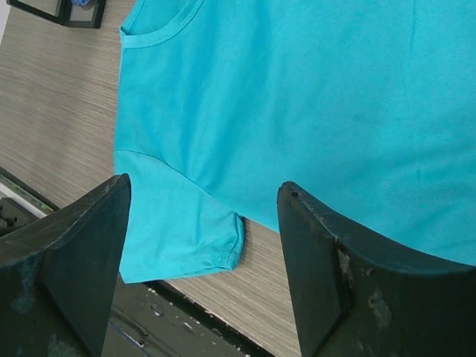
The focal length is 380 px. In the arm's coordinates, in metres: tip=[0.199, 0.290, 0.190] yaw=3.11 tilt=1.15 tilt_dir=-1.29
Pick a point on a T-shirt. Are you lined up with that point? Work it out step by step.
T-shirt: pixel (351, 63)
Going straight down, the gripper lands at: (334, 201)
Gap right in the image ≈ 0.020 m
Gap up in the image ≈ 0.105 m
Image right, in the arm's axes = (cos(yaw), sin(yaw)) = (cos(3.11), sin(3.11)) = (-1.000, 0.032)
Image up, in the arm's axes = (-sin(yaw), cos(yaw)) = (-0.032, -1.000)
Move = gap right × image right + gap up × image up = 0.020 × (-1.000, 0.032) + 0.105 × (-0.032, -1.000) = (-0.023, -0.104) m
Target = tip + move = (0.199, 0.290) + (-0.023, -0.104) = (0.176, 0.186) m
Distance to move = √((-0.023)² + (-0.104)²) = 0.107 m
Lined up (within 0.02 m)? 0.107 ≥ 0.02, so no
